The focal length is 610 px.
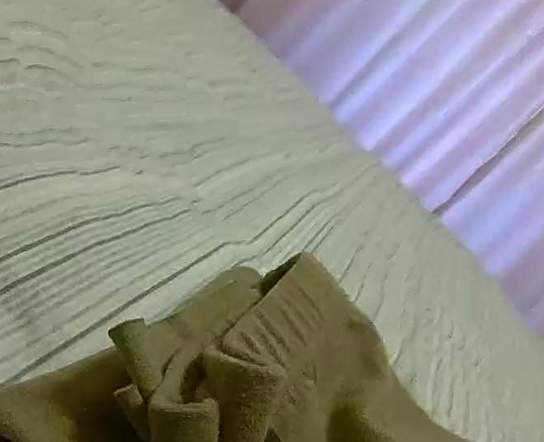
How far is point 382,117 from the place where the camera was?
1905 millimetres

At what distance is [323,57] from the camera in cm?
190.1

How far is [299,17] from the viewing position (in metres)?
1.89

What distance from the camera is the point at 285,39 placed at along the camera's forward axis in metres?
1.91

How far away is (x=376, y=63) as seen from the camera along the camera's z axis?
188.0 centimetres

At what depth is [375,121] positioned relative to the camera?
1.91m

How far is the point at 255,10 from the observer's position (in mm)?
1896

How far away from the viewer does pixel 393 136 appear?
6.271 ft
